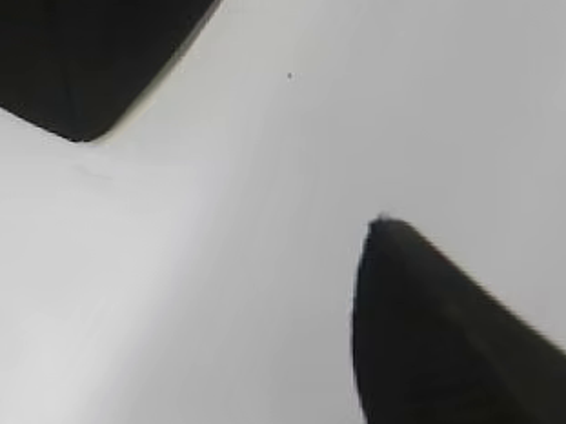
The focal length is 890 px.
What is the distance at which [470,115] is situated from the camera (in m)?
0.371

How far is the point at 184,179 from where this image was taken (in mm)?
358

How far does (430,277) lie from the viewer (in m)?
0.105

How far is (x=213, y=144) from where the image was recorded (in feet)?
1.185

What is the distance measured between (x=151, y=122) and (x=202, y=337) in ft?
0.288

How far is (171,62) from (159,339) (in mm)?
112

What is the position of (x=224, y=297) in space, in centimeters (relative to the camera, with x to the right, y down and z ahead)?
(-2.3, 3.3, 35.2)

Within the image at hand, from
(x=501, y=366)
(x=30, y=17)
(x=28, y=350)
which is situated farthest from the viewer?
(x=28, y=350)

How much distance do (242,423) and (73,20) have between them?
0.162 m

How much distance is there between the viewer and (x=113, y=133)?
0.358 metres

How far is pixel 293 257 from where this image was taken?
1.170 ft

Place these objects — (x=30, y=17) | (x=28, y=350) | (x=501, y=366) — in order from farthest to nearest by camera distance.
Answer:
1. (x=28, y=350)
2. (x=30, y=17)
3. (x=501, y=366)

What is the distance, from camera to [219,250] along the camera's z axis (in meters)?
0.355

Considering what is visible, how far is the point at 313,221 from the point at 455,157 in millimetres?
63

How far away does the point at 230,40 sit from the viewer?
368mm

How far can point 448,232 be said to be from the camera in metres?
0.363

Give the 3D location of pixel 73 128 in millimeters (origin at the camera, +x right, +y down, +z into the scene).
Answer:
(-82, -33, 345)

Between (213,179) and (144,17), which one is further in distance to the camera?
(213,179)

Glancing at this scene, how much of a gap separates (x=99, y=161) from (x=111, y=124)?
0.016m

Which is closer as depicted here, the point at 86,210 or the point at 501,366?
the point at 501,366

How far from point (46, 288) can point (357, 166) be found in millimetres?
133

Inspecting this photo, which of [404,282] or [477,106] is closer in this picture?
[404,282]

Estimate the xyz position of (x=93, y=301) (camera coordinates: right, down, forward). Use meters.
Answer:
(-0.074, 0.035, 0.348)
